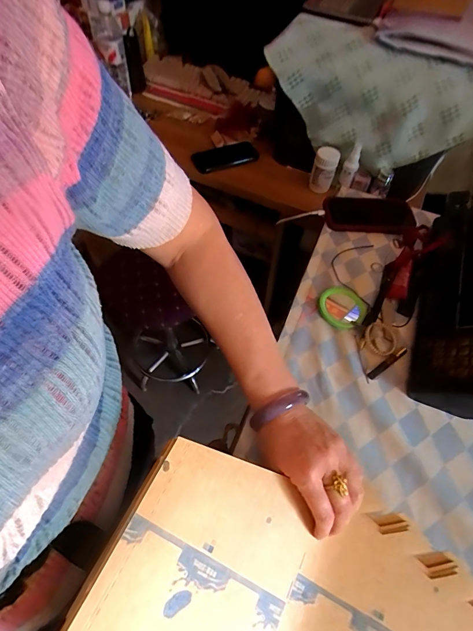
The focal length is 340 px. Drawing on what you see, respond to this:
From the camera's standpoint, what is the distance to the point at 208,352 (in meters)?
1.371

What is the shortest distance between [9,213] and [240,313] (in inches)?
8.96

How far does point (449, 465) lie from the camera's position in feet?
1.261

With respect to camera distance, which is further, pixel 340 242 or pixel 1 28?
pixel 340 242

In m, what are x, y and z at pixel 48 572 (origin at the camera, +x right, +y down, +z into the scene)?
(-0.155, 0.212, 0.279)

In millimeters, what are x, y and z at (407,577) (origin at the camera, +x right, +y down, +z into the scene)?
(162, 248, 321)

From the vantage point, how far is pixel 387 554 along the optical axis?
0.330 m

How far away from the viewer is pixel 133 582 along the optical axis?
241mm

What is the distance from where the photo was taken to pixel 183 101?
1160mm

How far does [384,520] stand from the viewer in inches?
13.73

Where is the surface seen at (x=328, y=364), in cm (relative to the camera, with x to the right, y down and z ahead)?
(11.9, 6.4, 44.1)

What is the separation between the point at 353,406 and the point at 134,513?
0.897 ft

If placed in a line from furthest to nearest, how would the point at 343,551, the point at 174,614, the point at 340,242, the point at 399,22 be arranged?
the point at 399,22 → the point at 340,242 → the point at 343,551 → the point at 174,614

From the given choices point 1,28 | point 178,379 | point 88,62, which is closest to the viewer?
point 1,28

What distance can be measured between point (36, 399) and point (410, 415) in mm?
406

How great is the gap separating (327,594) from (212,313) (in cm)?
28.3

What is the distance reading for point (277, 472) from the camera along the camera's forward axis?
32.4 centimetres

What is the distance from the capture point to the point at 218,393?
1.339 metres

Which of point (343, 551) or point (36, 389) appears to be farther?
point (343, 551)

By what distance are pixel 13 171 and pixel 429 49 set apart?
0.886m

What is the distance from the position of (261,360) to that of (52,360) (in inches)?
8.74

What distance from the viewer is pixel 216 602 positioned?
269 mm
